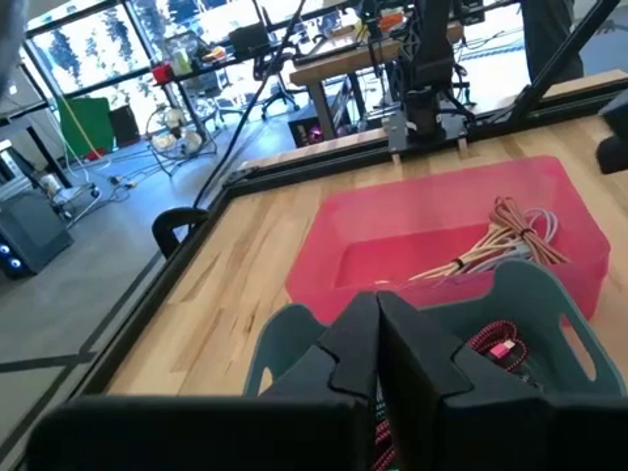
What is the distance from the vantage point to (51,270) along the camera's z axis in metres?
3.479

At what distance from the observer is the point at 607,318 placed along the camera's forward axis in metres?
0.320

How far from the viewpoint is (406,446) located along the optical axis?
0.254 feet

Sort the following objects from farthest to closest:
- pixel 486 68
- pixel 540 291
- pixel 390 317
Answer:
pixel 486 68, pixel 540 291, pixel 390 317

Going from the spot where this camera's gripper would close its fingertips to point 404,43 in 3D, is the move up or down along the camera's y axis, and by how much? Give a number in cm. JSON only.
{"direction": "up", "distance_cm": 29.6}

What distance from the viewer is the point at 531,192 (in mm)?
420

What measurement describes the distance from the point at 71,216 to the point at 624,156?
4871 millimetres

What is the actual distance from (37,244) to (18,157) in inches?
33.44

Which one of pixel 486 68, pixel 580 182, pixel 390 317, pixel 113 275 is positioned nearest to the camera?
pixel 390 317

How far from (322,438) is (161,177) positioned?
200.04 inches

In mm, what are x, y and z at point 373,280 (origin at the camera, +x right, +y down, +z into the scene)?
(65, 49, 456)

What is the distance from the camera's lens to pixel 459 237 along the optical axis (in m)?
0.462

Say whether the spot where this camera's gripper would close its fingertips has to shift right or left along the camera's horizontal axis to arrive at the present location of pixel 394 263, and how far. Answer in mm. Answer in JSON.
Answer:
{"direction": "right", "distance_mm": 73}

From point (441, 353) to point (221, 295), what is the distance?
0.493 meters

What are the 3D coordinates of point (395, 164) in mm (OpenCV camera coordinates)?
(138, -120, 708)

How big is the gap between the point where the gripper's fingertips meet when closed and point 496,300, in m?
0.223

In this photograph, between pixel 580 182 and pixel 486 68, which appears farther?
pixel 486 68

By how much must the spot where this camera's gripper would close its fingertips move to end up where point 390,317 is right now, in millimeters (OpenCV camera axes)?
(-1, -3, -21)

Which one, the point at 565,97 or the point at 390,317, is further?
the point at 565,97

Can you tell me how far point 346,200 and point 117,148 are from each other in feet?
18.316

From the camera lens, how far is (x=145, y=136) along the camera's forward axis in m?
5.098

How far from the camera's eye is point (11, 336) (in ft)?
8.907

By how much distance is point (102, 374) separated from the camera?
1.515ft

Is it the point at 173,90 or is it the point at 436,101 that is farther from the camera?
the point at 173,90

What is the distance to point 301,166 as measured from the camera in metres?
0.821

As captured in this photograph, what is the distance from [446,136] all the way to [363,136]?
21.4 centimetres

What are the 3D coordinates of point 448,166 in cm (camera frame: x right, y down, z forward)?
(20.7, -10.6, 64.2)
